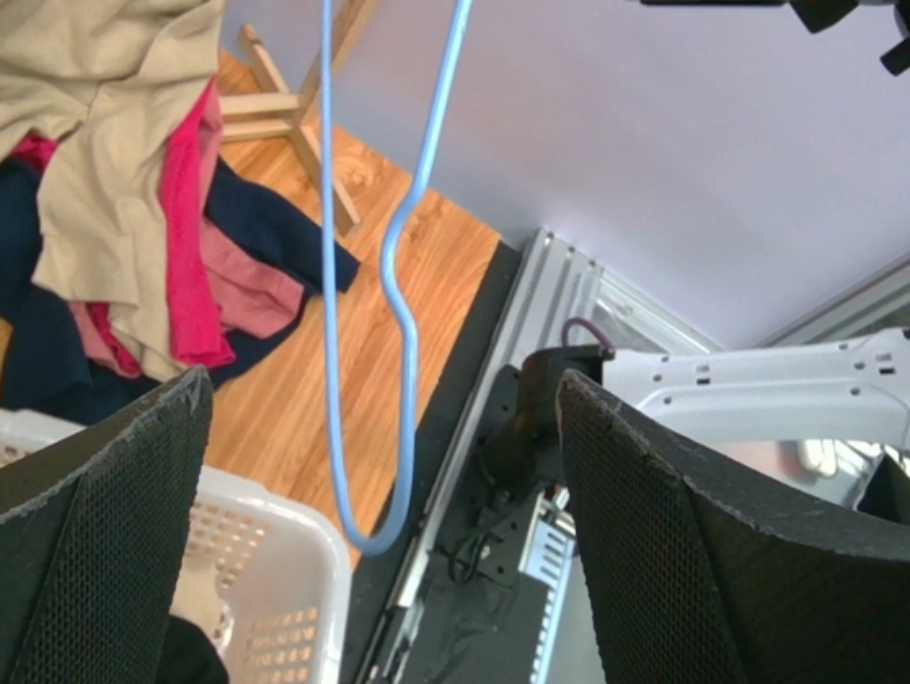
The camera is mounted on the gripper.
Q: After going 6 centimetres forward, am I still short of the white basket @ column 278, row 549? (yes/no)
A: Yes.
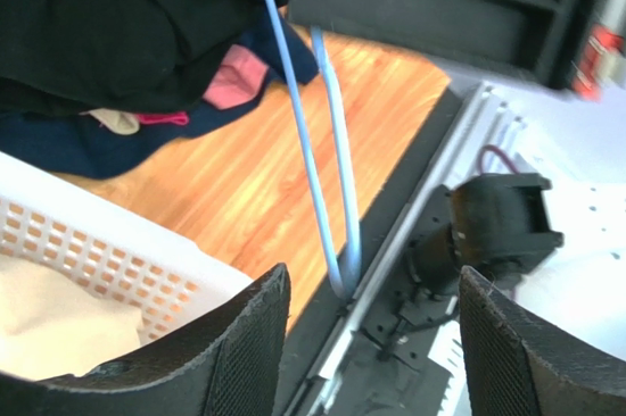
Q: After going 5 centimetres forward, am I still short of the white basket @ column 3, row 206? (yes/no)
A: Yes.
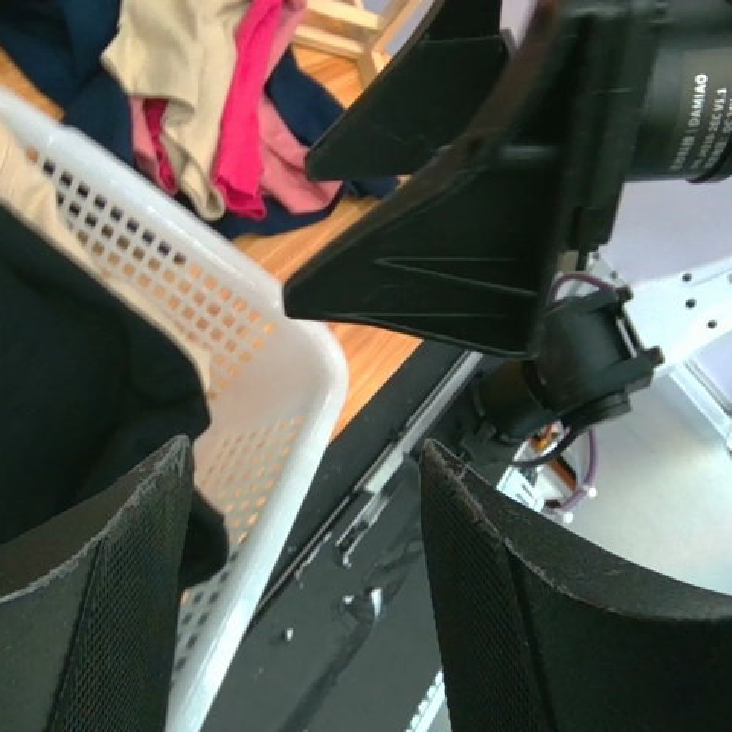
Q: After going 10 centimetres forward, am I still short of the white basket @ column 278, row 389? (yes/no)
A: Yes.
